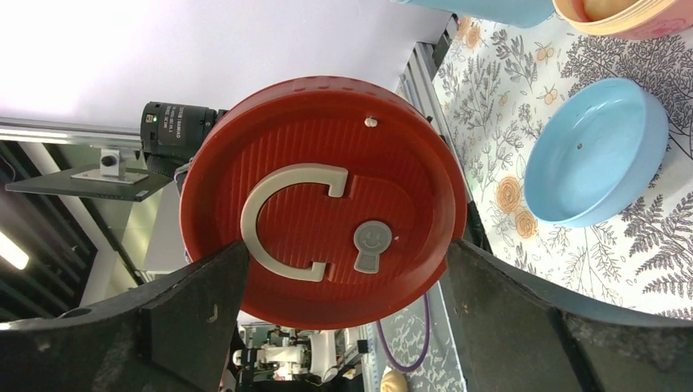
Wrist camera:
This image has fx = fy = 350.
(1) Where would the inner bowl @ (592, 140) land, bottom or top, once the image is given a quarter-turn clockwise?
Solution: Bottom.
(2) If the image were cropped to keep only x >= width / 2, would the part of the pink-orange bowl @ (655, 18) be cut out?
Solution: No.
